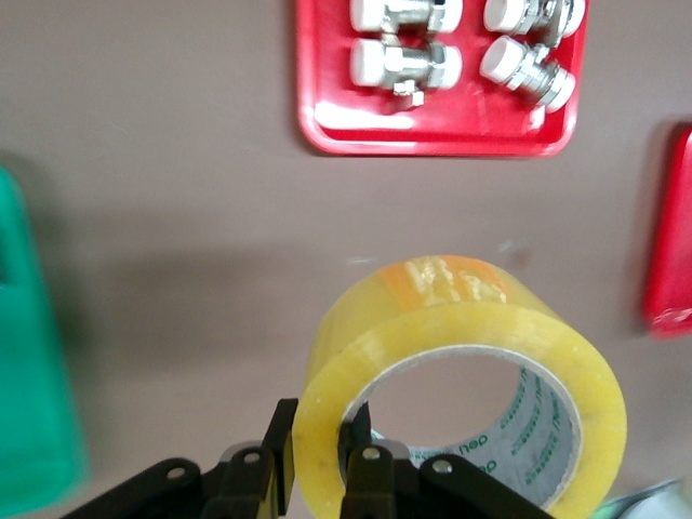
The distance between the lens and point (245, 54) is 38.9 cm.
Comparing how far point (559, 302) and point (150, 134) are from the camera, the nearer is point (150, 134).
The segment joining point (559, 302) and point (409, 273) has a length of 53.7 cm.
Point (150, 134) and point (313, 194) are 16.2 cm apart.
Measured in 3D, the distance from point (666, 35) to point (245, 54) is 54.9 cm.
